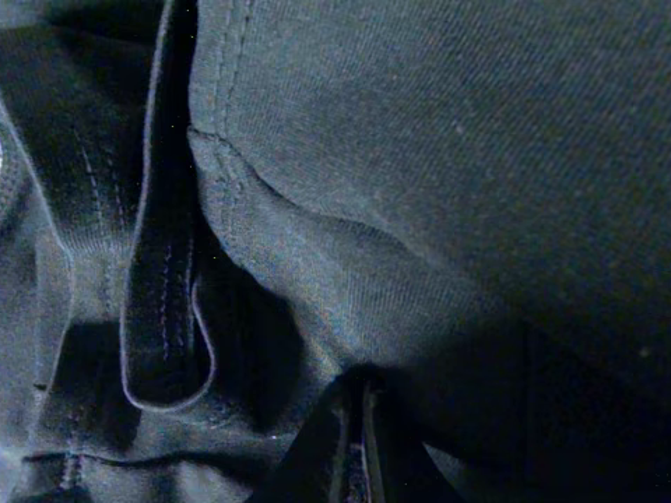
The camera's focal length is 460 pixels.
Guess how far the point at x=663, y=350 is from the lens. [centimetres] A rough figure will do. roughly 7 cm
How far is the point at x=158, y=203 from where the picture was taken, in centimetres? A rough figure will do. roughly 10 cm
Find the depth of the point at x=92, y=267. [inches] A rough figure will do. roughly 5 in
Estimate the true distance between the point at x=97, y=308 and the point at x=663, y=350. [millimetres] roughly 128 mm
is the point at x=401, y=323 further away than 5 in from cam no
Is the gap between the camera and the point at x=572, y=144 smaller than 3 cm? no
